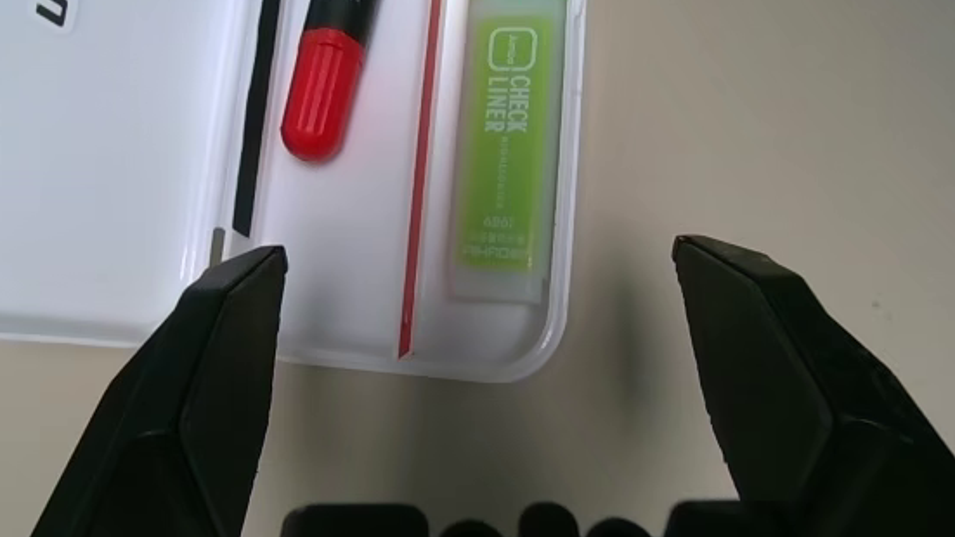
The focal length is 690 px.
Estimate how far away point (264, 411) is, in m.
0.111
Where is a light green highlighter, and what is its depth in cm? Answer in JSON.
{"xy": [503, 215], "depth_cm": 16.0}
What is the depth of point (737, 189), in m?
0.166
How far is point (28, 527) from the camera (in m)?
0.179
